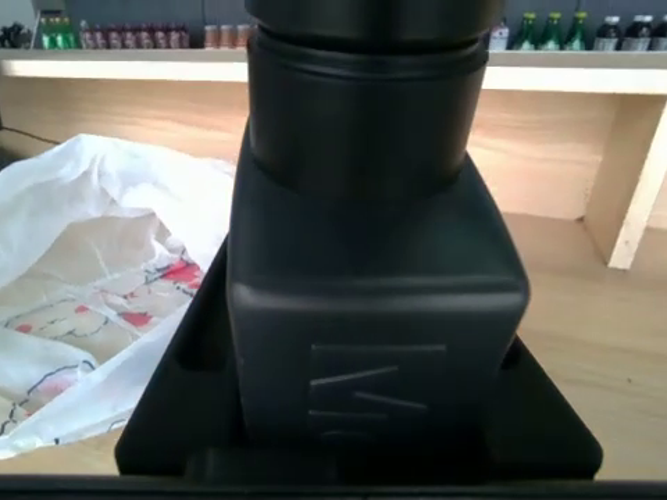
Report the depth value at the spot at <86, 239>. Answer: The spot at <86, 239> is at a depth of 467 mm.
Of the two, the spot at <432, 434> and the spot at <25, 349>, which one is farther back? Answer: Between the spot at <432, 434> and the spot at <25, 349>, the greater distance from the camera belongs to the spot at <25, 349>.
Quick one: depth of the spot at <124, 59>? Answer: The z-distance from the camera to the spot at <124, 59> is 495 mm.
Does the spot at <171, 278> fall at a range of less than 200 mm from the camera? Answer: no
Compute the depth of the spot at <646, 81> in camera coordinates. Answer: Seen from the camera, the spot at <646, 81> lies at a depth of 386 mm.
